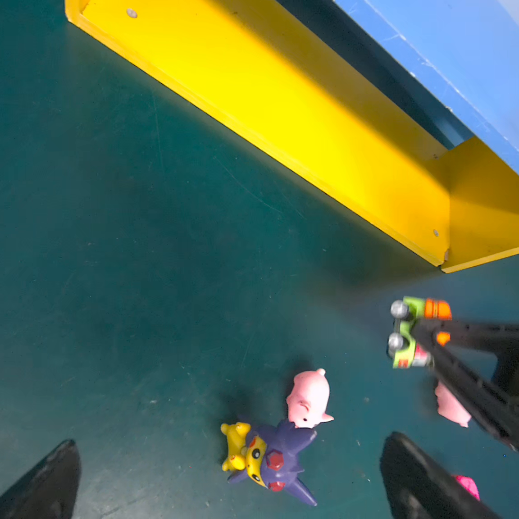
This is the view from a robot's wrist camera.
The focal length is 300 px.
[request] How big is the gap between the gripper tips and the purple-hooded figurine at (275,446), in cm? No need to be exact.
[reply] 12 centimetres
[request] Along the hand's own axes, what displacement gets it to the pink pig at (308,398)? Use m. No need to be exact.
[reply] right by 0.07 metres, down by 0.10 metres and forward by 0.12 metres
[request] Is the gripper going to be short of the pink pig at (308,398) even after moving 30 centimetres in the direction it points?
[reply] nope
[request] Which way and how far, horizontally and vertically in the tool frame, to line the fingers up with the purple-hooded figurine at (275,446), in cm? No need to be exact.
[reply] right by 3 centimetres and down by 9 centimetres
